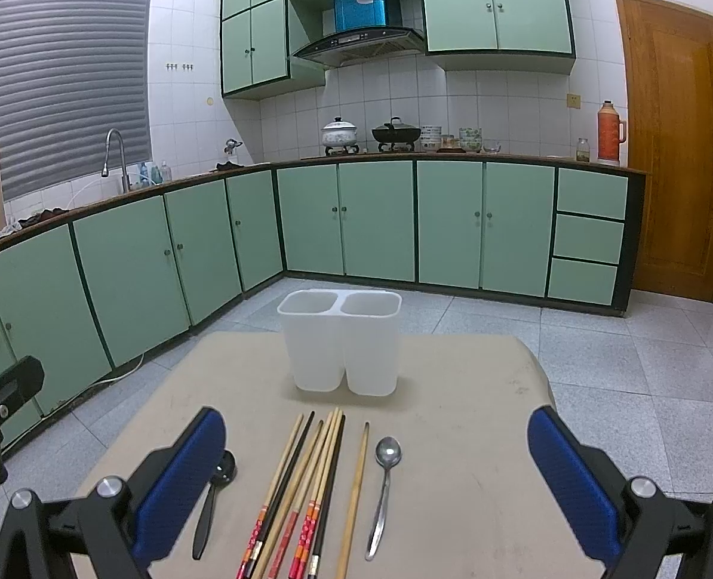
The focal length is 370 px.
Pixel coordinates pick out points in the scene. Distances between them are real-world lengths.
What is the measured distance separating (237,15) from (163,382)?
2750 mm

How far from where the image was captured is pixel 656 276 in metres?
1.854

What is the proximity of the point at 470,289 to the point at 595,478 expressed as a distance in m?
2.008

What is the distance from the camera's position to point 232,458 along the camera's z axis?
364mm

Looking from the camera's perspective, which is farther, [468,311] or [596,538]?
[468,311]

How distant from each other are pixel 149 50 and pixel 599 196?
2.803 metres

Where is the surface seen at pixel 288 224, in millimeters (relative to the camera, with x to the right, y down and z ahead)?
(-454, -438, 2399)

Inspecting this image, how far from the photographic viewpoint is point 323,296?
1.673ft

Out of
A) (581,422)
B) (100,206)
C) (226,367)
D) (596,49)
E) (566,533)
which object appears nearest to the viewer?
(566,533)

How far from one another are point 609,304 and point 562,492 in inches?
78.92

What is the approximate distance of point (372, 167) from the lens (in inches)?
78.19

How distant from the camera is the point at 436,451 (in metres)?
0.375

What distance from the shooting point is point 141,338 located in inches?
60.35

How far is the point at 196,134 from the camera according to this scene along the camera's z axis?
7.457 feet

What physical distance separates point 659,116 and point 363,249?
7.024ft

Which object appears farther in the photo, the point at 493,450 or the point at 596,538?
the point at 493,450

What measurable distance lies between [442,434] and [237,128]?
285.3cm

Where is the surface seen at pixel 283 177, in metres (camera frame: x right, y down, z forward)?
(-0.481, -0.732, 2.284)

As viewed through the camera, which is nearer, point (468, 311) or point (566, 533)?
point (566, 533)

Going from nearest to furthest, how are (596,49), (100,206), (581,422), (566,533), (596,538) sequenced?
(596,538) < (566,533) < (581,422) < (100,206) < (596,49)

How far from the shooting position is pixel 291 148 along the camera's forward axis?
2.800 m

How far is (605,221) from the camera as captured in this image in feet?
4.898

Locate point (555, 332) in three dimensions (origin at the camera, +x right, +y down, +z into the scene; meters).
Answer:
(0.956, 0.197, 1.568)
